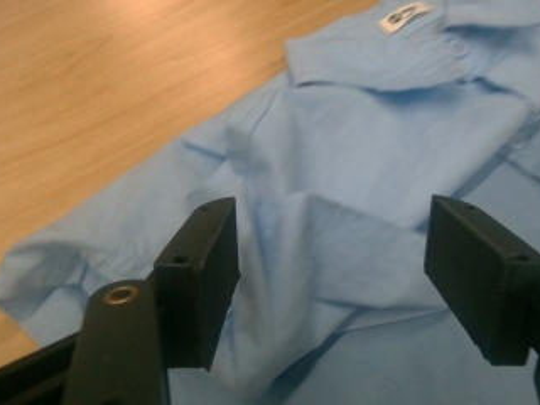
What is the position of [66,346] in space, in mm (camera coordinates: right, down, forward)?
(-34, 25, 64)

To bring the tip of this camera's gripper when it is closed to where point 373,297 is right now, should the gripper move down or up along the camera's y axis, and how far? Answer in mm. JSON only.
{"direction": "down", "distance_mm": 27}

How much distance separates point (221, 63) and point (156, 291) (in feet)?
0.614

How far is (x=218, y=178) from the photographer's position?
156mm

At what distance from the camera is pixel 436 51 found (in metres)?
0.188

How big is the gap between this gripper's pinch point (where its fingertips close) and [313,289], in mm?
26

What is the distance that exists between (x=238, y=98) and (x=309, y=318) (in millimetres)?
125

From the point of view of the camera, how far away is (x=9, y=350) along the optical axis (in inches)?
5.45

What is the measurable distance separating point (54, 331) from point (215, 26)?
20.7 centimetres

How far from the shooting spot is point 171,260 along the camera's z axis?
7.2 cm

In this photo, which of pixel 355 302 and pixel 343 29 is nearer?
pixel 355 302

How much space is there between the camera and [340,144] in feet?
0.536

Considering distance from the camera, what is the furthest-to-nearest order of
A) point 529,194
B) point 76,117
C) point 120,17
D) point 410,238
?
1. point 120,17
2. point 76,117
3. point 529,194
4. point 410,238

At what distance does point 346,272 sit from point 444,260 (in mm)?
43

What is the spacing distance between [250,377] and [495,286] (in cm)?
8.4

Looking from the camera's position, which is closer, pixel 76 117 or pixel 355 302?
pixel 355 302

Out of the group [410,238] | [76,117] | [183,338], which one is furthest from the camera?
[76,117]

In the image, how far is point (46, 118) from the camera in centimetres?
20.9

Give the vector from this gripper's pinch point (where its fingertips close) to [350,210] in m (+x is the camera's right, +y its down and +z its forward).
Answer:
(0.012, -0.004, 0.026)

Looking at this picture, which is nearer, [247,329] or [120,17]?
[247,329]

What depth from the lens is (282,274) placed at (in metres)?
0.118

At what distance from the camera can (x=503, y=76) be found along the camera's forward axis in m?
0.178

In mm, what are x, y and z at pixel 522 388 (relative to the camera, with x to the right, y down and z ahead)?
(85, 63, 116)

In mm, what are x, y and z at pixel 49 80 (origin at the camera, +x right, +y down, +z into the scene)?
(-132, -74, 228)

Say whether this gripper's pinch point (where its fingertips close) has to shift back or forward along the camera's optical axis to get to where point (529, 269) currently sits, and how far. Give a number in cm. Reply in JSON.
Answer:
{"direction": "back", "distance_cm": 4.7}

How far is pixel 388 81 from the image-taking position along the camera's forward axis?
17.7 centimetres

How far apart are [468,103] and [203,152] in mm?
131
